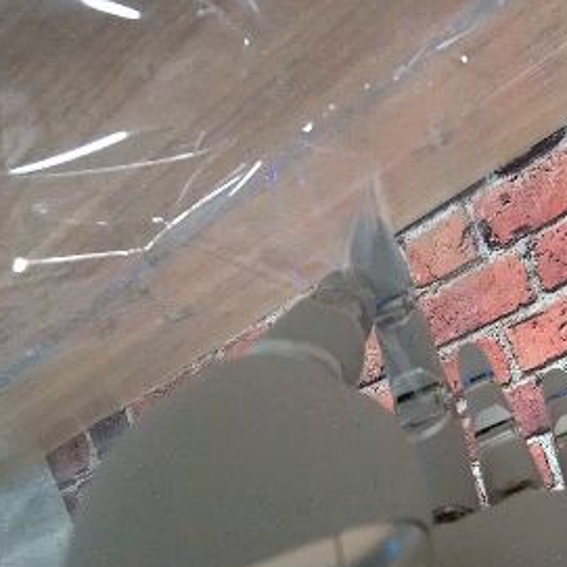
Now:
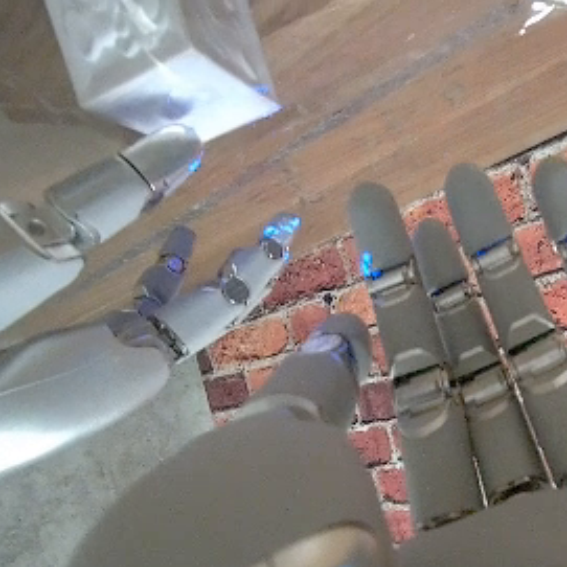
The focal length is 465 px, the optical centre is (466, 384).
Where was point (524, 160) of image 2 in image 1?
[400, 241]
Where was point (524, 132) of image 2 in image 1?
[395, 216]
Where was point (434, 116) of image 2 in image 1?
[291, 219]
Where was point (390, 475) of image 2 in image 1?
out of view
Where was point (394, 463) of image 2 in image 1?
out of view
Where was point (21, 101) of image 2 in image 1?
out of view
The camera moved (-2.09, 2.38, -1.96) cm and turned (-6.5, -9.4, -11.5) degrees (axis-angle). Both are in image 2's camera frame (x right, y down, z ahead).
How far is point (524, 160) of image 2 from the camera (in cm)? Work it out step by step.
In image 1: (400, 241)
Lens distortion: small, but non-square pixels can throw off triangulation
Depth by eye ≈ 56.1 cm
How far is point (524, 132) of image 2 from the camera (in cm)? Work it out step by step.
In image 1: (395, 216)
Lens distortion: small, but non-square pixels can throw off triangulation
Depth by eye ≈ 50.0 cm
